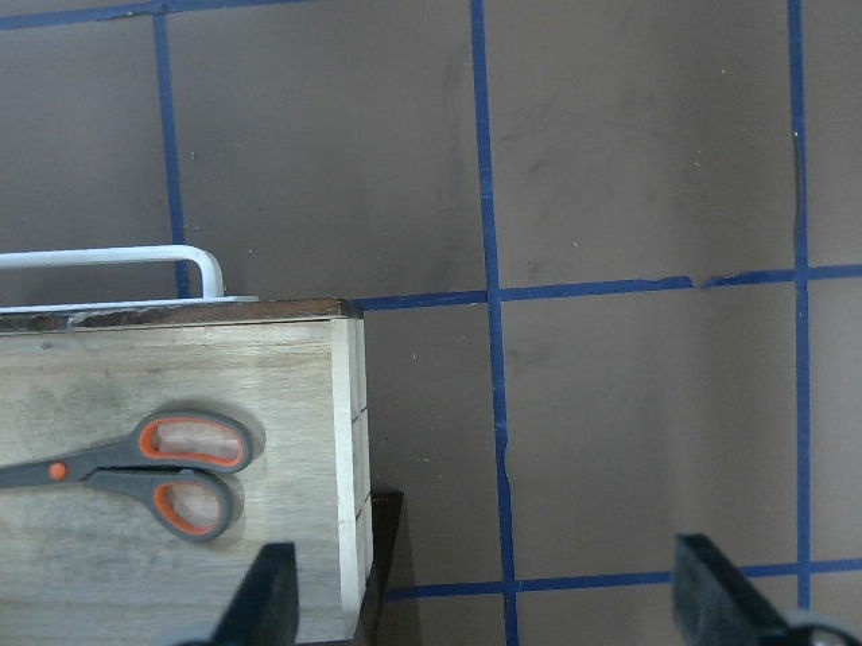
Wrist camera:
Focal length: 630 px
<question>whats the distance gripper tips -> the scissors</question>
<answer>11 in</answer>
